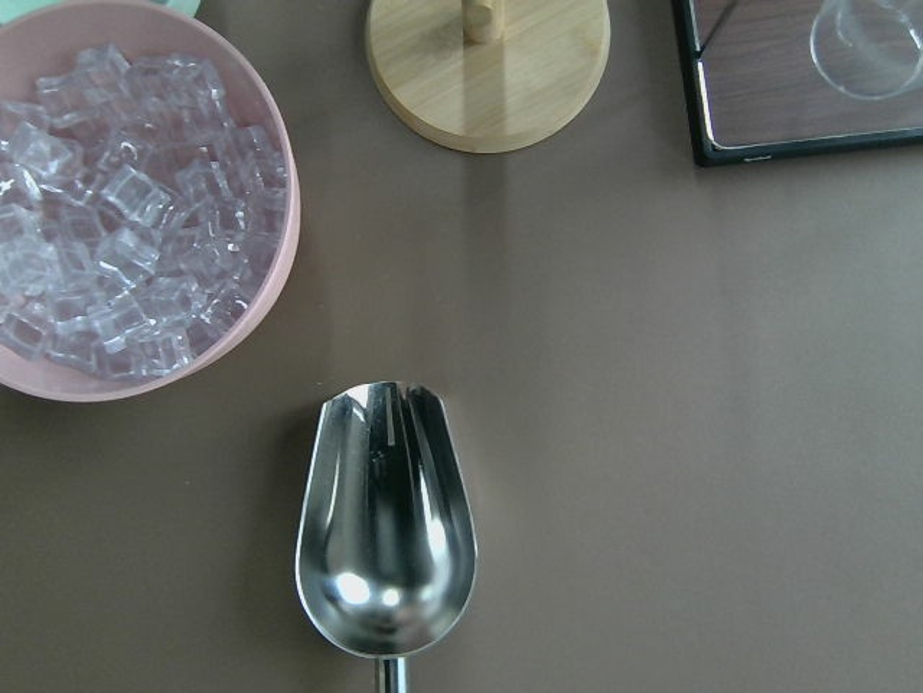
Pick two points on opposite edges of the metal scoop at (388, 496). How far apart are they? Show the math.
Actual span ~ 14.9 cm
Endpoints: (381, 660), (393, 383)
Apparent span = sqrt((393 - 381)**2 + (660 - 383)**2) = 277 px
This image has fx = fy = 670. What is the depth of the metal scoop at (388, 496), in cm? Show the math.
Distance = focal length * actual span / apparent span = 670 * 14.9 / 277 = 36.0 cm
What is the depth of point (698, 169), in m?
0.405
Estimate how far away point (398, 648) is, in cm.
35.0
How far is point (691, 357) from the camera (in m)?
0.395
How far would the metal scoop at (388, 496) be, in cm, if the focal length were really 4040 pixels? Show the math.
Distance = focal length * actual span / apparent span = 4040 * 14.9 / 277 = 217.3 cm
